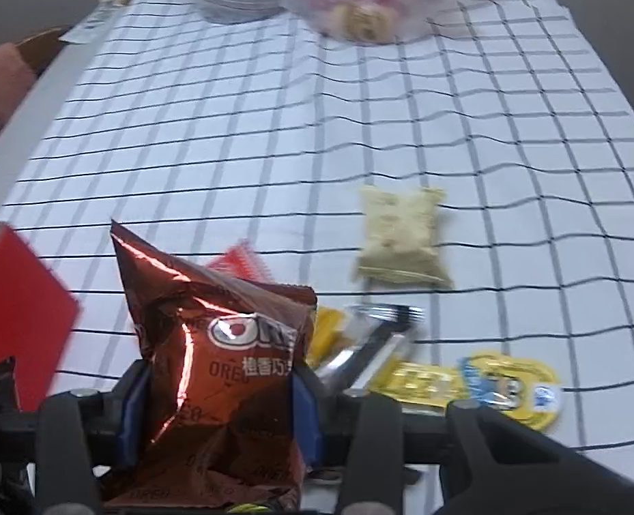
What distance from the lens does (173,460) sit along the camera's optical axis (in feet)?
0.365

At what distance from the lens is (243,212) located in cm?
42.6

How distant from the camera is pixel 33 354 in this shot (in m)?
0.325

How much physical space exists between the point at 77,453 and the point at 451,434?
0.210ft

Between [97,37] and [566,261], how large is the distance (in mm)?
787

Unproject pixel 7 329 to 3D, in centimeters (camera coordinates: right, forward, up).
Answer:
(-21.0, 29.9, -5.1)

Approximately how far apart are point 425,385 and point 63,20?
118.6 cm

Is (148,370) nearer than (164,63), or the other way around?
(148,370)

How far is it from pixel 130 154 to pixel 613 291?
0.472 m

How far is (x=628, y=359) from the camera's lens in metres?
0.284

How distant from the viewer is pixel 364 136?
0.457m

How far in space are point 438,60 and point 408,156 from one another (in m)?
0.162

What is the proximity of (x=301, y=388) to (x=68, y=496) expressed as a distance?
2.73 inches

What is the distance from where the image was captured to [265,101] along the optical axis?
20.55 inches

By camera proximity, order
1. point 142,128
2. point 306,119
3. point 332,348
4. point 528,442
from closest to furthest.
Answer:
point 528,442
point 332,348
point 306,119
point 142,128

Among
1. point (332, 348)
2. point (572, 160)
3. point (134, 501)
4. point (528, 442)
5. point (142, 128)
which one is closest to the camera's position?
point (528, 442)

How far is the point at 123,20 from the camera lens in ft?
2.366

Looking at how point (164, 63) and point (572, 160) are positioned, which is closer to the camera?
point (572, 160)

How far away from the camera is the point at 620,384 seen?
276mm

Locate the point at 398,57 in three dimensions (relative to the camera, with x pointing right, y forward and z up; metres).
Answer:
(0.097, 0.532, 0.219)

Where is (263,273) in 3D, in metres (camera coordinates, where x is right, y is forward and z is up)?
(-0.036, 0.343, -0.011)

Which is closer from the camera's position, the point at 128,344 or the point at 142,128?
the point at 128,344

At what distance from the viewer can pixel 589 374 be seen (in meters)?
0.286
